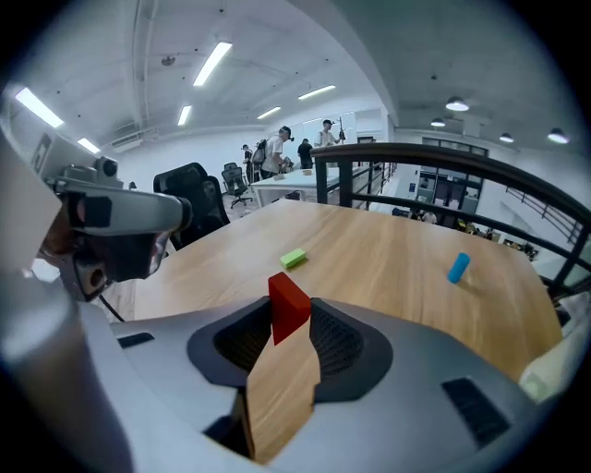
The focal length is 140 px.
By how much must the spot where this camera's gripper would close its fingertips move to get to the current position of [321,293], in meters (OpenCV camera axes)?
(0.064, 0.066, 0.148)

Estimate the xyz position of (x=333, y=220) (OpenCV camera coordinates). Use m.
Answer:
(0.155, -0.044, 0.508)

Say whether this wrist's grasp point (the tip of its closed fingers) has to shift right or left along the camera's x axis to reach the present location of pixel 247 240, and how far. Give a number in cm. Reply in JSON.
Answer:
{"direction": "left", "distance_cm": 14.8}

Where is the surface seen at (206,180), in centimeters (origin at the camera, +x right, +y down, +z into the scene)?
(-60.1, -36.0, 85.7)

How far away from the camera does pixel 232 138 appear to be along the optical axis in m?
4.78

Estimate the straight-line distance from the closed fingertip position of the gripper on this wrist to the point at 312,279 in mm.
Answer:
196

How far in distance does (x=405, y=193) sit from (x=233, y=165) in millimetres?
7165

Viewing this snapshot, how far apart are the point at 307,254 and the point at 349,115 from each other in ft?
17.88

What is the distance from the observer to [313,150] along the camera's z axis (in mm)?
653

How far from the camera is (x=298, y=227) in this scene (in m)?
0.49

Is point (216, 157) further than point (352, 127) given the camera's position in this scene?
Yes

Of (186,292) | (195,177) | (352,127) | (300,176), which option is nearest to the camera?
(186,292)

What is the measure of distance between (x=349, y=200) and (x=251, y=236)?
0.52m

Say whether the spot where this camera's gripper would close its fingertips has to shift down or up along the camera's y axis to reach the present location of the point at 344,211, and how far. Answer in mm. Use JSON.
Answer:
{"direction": "up", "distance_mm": 141}

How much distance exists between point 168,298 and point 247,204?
3.75 meters

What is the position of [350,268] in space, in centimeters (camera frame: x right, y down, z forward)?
(13.2, 8.2, 29.6)

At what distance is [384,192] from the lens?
2.82 metres

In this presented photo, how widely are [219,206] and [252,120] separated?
6.29 m

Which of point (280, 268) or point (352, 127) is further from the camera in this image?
point (352, 127)

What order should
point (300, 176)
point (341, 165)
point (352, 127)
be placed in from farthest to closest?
point (352, 127) > point (300, 176) > point (341, 165)

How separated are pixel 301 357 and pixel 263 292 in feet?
0.48

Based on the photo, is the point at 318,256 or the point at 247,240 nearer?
the point at 318,256

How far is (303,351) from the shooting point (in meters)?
0.17

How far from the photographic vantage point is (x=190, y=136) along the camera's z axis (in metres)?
3.74

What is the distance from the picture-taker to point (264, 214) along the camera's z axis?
64.7 cm

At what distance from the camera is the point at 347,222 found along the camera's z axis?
480 mm

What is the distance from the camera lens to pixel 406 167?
4847 mm
